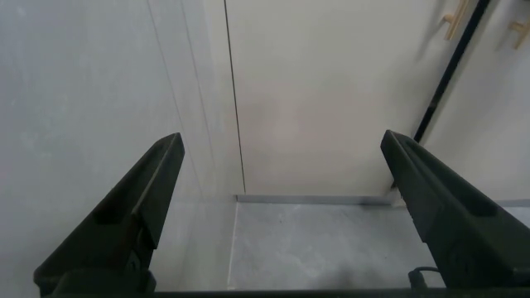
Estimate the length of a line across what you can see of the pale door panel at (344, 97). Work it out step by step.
Actual span ≈ 38.1 cm
Opposite edges: (237, 97), (431, 97)
Apparent span = 431 - 237 = 194 px
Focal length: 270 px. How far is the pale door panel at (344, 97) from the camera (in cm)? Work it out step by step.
Depth = focal length × actual span / apparent span = 270 × 38.1 / 194 = 53.0 cm
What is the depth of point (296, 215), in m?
0.814
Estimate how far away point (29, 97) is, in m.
0.120
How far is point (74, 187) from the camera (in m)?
0.148
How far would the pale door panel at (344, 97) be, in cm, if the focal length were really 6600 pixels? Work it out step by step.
Depth = focal length × actual span / apparent span = 6600 × 38.1 / 194 = 1296.2 cm
